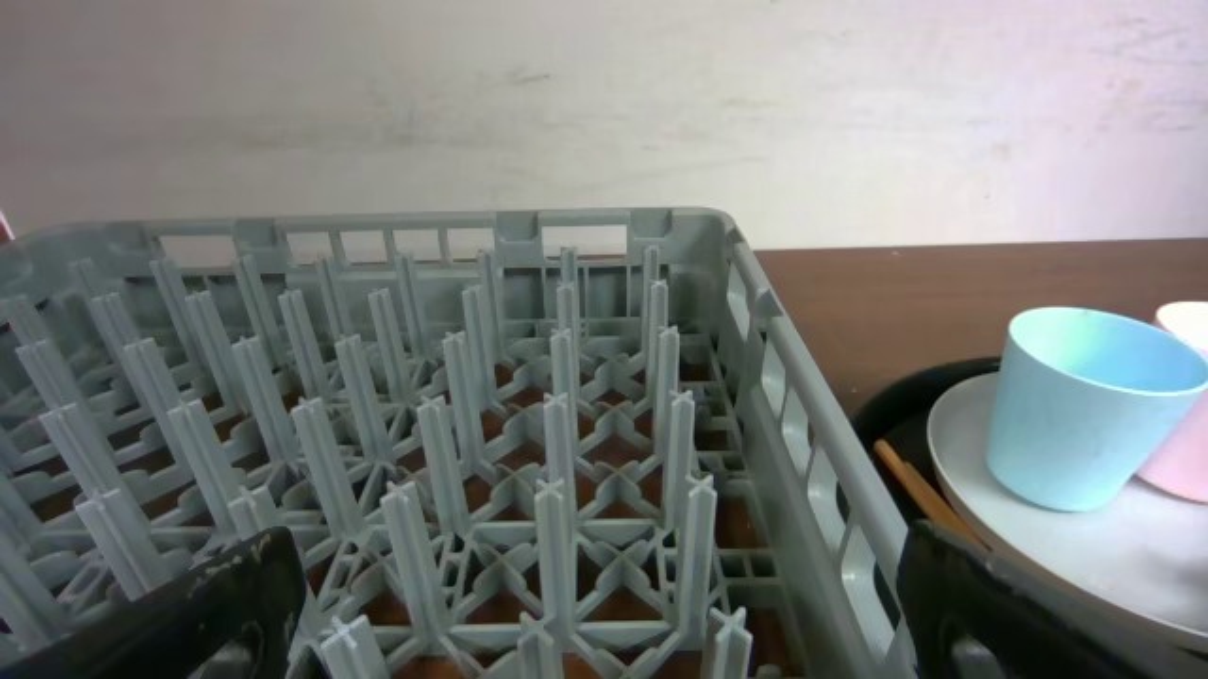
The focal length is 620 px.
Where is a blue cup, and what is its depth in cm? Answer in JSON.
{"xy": [1084, 404], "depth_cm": 27.6}
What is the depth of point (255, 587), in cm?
8.3
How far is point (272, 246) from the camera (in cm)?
44.7
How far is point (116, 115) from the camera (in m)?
0.55
